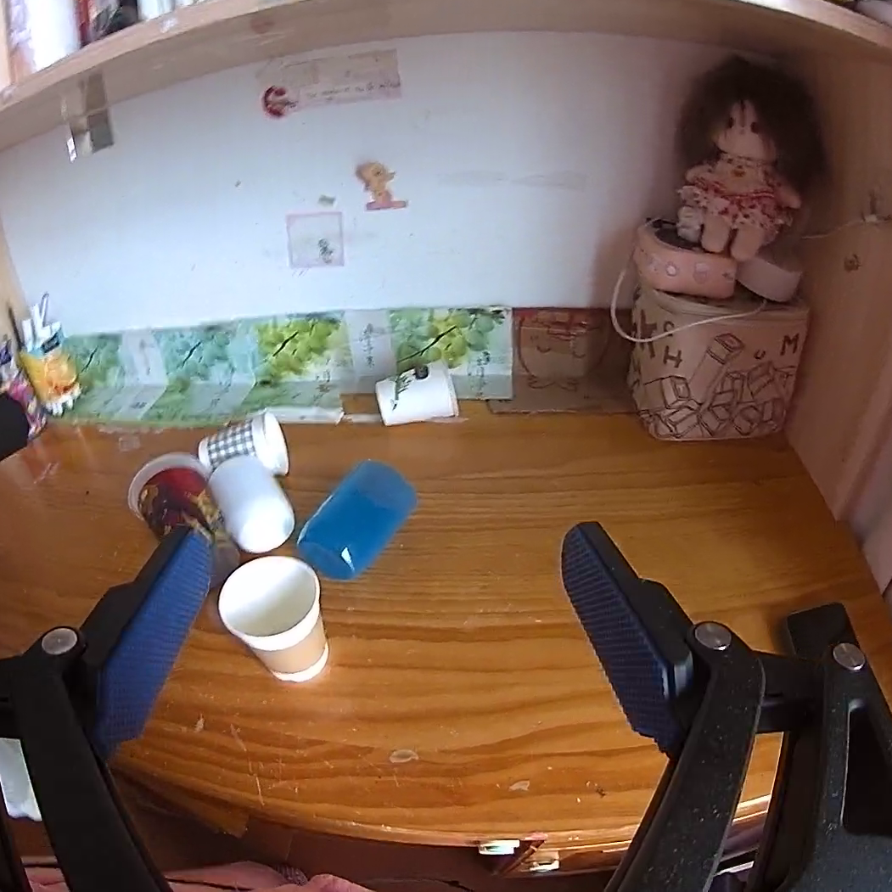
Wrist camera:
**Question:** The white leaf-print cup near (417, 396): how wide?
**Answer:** 0.089 meters

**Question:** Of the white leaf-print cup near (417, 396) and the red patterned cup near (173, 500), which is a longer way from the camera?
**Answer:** The white leaf-print cup

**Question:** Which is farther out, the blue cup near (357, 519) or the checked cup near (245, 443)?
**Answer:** The checked cup

